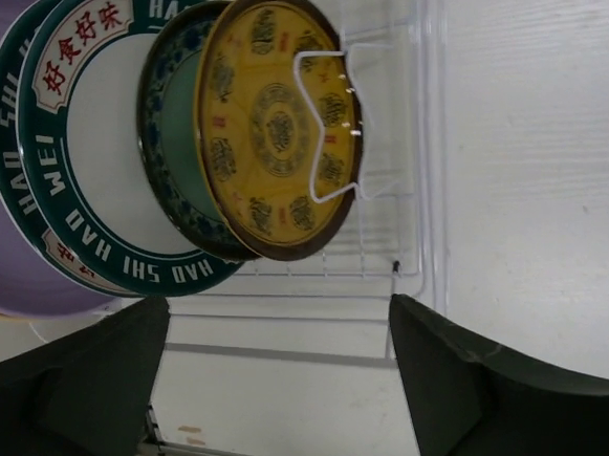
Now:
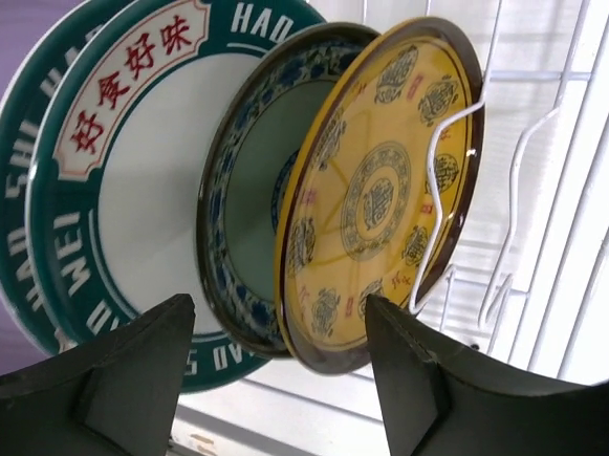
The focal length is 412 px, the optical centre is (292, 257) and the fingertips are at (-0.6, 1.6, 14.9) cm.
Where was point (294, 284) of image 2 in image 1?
[224, 188]
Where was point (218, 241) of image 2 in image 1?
[160, 162]
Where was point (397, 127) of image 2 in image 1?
[279, 72]
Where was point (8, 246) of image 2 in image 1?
[4, 161]
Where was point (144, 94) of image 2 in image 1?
[91, 58]
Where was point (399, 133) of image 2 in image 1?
[283, 77]
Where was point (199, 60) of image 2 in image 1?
[129, 36]
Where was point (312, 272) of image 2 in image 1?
[240, 183]
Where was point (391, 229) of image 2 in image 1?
[301, 153]
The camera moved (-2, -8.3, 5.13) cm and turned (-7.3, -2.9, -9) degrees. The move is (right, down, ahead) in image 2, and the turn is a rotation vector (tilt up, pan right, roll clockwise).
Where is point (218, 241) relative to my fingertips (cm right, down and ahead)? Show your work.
In image 1: (160, 162)
Lens distortion: small
With the camera's turn undone = (160, 162) rotated by (7.3, 2.9, 9) degrees = (199, 88)
Parallax in y = 88 - 241 = -153 px
Pixels from centre = 88 - 257 = -169 px
Depth = (focal length · move down - pixels from centre · move ahead) / parallax = (412 · (-8.3) - (-169) · 5.13) / (-153) = (-3419.6 - (-866.97)) / (-153) = -2552.63 / (-153) = 16.7 cm
Right of the camera = (x - centre x) · depth / focal length = (218 - 292) · 16.7 / 412 = -3.0 cm
Down from the camera = (y - centre y) · depth / focal length = (241 - 257) · 16.7 / 412 = -0.6 cm
From the fingertips = (right, down, depth) - fingertips = (-3.0, -0.6, 16.7) - (-0.6, 1.6, 14.9) = (-2.4, -2.2, 1.8) cm
Would closing now pinch that exact spot? no
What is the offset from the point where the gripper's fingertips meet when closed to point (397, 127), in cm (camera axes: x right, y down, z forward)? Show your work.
In image 1: (279, 72)
Lens distortion: small
With the camera's turn undone = (279, 72) rotated by (7.3, 2.9, 9) degrees = (335, 7)
Parallax in y = 7 - 127 = -120 px
Pixels from centre = 7 - 257 = -250 px
Depth = (focal length · move down - pixels from centre · move ahead) / parallax = (412 · (-8.3) - (-250) · 5.13) / (-120) = (-3419.6 - (-1282.5)) / (-120) = -2137.1 / (-120) = 17.8 cm
Right of the camera = (x - centre x) · depth / focal length = (397 - 292) · 17.8 / 412 = 4.5 cm
Down from the camera = (y - centre y) · depth / focal length = (127 - 257) · 17.8 / 412 = -5.6 cm
From the fingertips = (right, down, depth) - fingertips = (4.5, -5.6, 17.8) - (-0.6, 1.6, 14.9) = (5.1, -7.2, 2.9) cm
Would closing now pinch that exact spot? no
